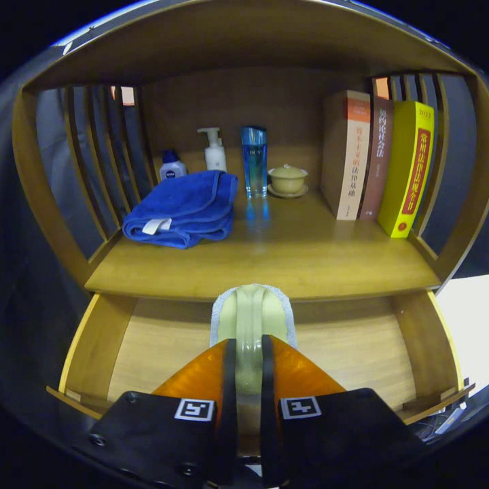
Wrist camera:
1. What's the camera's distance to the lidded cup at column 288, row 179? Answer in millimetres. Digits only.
418
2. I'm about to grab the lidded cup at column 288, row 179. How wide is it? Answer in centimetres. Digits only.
7.3
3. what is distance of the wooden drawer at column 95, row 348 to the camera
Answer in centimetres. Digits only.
24.8
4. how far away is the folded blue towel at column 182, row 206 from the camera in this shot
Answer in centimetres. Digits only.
33.1
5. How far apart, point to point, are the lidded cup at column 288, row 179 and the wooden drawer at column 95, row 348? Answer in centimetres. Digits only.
48.7
